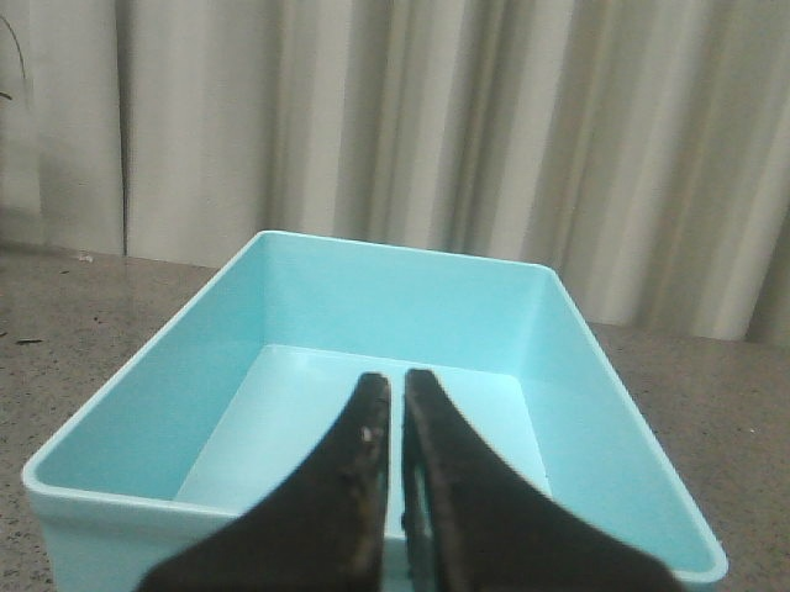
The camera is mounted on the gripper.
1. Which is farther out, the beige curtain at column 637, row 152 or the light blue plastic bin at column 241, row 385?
the beige curtain
